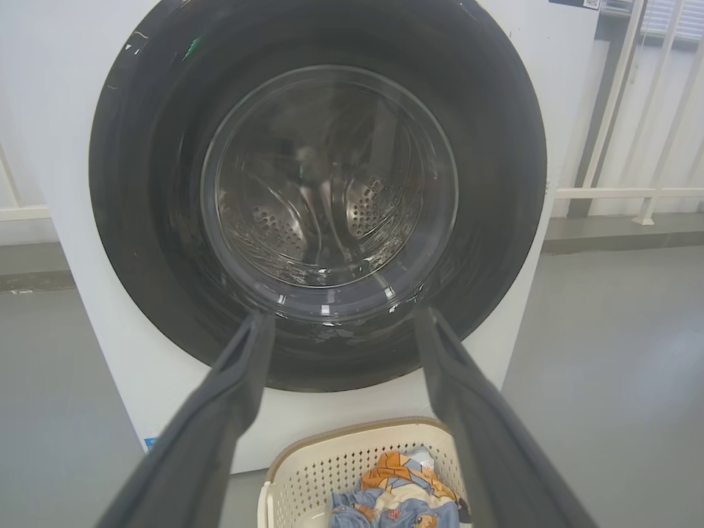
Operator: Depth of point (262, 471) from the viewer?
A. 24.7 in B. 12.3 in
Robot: A
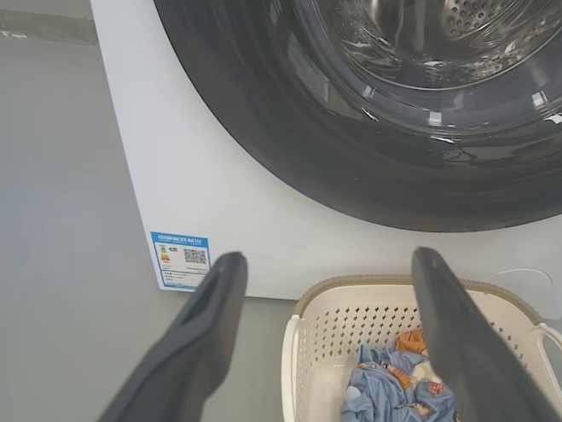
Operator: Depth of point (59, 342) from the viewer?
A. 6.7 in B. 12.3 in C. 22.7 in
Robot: C
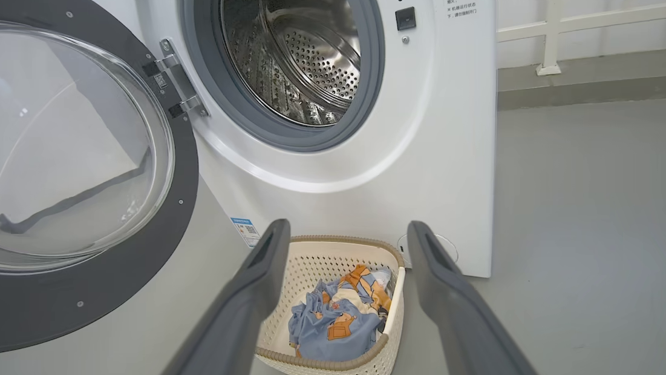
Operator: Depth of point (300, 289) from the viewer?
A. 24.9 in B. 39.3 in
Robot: A
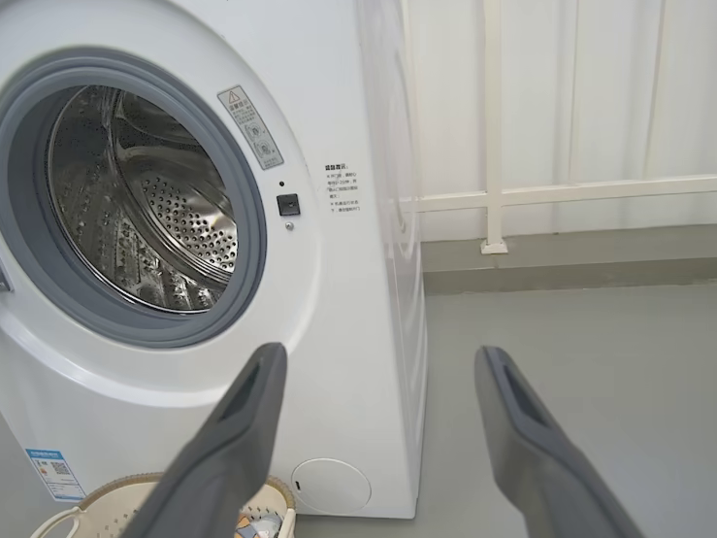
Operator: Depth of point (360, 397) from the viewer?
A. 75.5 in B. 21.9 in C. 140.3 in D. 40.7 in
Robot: B
